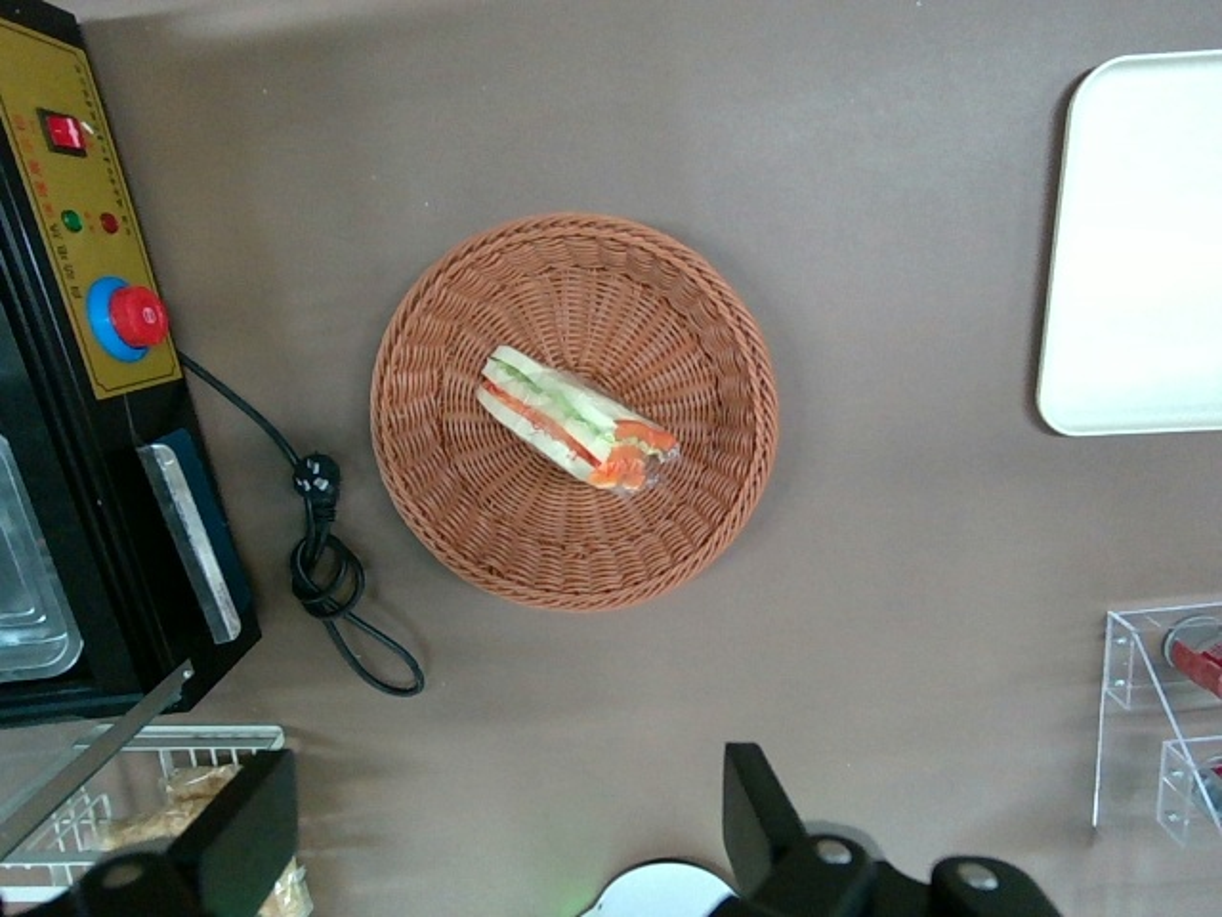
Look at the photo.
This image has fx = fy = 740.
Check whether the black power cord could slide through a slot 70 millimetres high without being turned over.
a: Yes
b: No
a
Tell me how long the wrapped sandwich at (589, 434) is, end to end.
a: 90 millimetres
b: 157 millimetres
b
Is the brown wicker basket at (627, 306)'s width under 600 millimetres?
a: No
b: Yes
b
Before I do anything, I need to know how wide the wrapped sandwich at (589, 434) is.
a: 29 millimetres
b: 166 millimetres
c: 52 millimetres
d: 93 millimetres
c
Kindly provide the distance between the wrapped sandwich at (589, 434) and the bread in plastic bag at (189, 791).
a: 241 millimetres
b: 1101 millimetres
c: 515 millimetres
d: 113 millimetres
c
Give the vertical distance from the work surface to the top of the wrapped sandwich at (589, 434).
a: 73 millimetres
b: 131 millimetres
b
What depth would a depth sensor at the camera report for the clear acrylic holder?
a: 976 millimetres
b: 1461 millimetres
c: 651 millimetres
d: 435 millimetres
c
